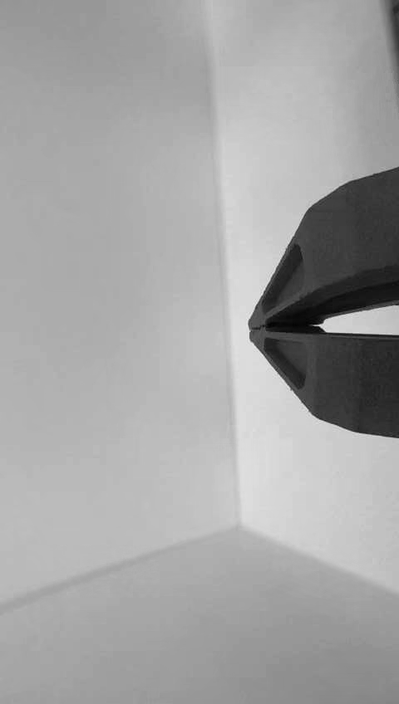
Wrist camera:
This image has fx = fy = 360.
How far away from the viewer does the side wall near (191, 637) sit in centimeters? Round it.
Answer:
34 cm.
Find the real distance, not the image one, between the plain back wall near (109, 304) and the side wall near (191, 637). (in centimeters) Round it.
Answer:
38 cm.
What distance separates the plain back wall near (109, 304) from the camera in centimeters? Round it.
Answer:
47 cm.
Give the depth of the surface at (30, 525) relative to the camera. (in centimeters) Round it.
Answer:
39 cm.
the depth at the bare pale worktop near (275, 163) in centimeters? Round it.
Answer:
48 cm.
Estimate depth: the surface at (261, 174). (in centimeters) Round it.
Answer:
50 cm.
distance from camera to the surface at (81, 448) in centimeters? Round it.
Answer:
43 cm.
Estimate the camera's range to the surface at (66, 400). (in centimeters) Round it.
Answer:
42 cm.
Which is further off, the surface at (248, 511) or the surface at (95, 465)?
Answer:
The surface at (248, 511).
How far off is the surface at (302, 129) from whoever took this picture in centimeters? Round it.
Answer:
45 cm.
